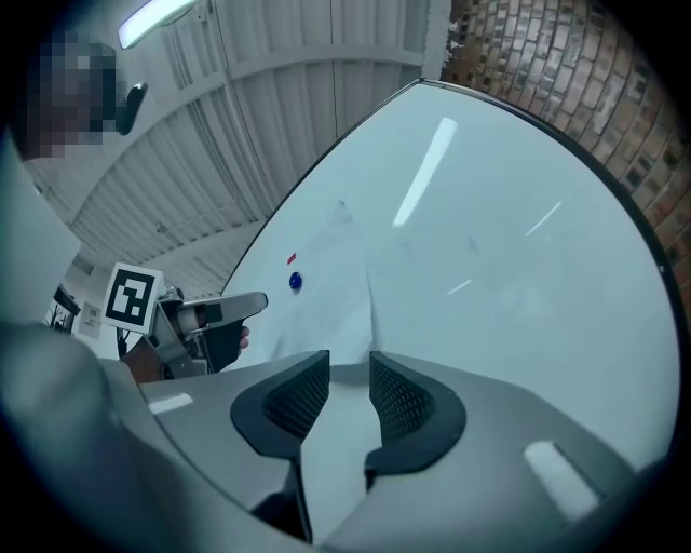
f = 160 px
**how far between pixel column 275, row 145 and pixel column 378, row 299
(in mm) Say it as you would aloud.**
one thousand seven hundred fifty-four millimetres

**Which of pixel column 251, row 192 and pixel column 316, row 127 is at the greater distance from the camera?**
pixel column 251, row 192

**How far from the camera would you say pixel column 378, row 198 is in mm? Say it as you would aloud.**
two hundred nine millimetres

**Would you say pixel column 378, row 299 lies more than 300 millimetres from where the camera is? (yes/no)**
no

